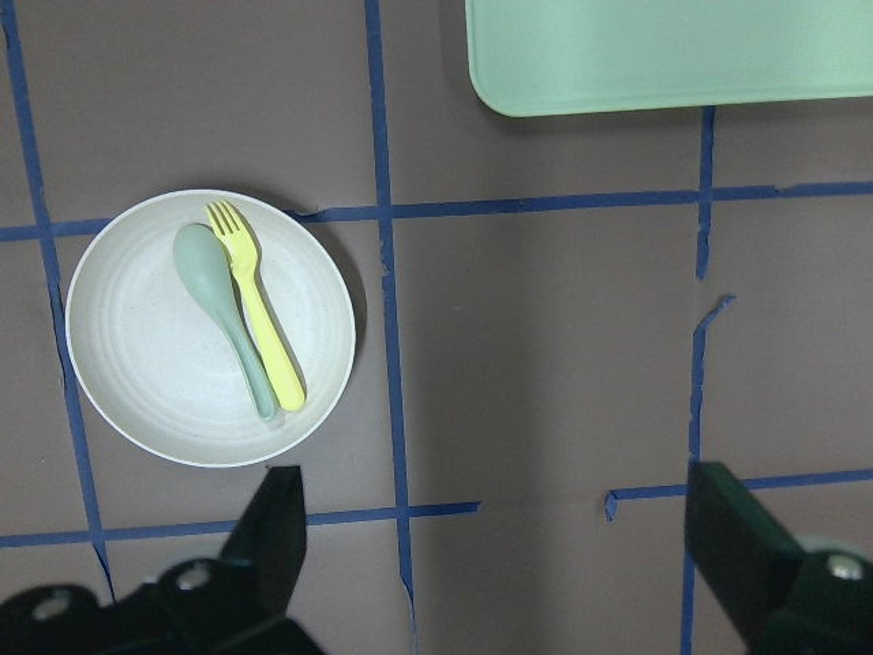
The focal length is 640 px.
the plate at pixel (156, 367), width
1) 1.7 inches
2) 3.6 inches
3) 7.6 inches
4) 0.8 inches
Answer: 3)
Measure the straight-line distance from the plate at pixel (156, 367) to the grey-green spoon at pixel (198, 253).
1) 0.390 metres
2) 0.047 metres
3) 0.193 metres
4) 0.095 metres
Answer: 4)
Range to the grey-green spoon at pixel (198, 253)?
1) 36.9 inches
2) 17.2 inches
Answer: 2)
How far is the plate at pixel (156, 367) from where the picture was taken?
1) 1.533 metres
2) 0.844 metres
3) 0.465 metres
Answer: 3)
